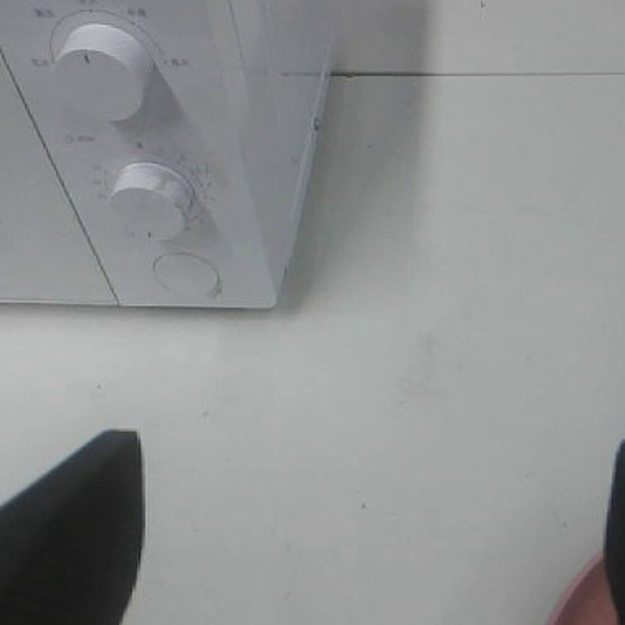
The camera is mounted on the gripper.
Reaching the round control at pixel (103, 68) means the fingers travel 10.7 cm left, 3.2 cm up and 23.9 cm forward.
